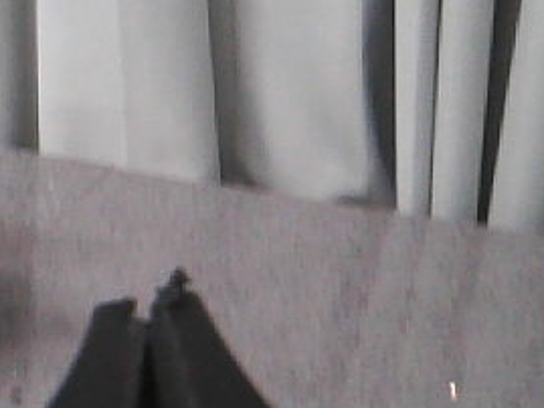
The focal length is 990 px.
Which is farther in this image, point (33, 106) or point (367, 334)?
point (33, 106)

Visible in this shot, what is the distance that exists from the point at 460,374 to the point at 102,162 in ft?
0.987

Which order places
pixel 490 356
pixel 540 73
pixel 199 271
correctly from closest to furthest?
pixel 490 356
pixel 199 271
pixel 540 73

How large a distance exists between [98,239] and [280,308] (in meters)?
0.118

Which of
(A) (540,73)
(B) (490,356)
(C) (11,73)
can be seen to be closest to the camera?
(B) (490,356)

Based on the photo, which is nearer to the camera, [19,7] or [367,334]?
[367,334]

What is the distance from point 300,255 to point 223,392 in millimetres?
480

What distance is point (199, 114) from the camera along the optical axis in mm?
660

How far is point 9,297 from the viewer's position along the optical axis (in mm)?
492

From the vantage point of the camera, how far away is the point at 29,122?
70.0cm

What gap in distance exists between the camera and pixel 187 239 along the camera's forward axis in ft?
1.885

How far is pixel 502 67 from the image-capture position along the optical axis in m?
0.636

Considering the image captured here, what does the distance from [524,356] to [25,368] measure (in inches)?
9.19

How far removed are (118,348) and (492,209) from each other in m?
0.591

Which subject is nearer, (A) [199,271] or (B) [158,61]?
(A) [199,271]

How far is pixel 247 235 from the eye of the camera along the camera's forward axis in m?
0.588

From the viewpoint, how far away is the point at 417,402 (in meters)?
0.449

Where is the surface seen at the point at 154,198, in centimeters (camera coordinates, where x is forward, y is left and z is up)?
(62.4, 7.4, 0.3)

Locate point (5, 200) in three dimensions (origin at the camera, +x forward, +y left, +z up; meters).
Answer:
(0.599, 0.164, 0.001)

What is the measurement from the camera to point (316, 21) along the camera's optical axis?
25.37 inches

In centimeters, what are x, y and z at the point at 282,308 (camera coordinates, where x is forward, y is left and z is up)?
(51.6, -0.5, -5.2)

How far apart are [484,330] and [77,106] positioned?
0.307 metres

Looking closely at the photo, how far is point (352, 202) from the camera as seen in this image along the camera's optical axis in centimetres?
69.3
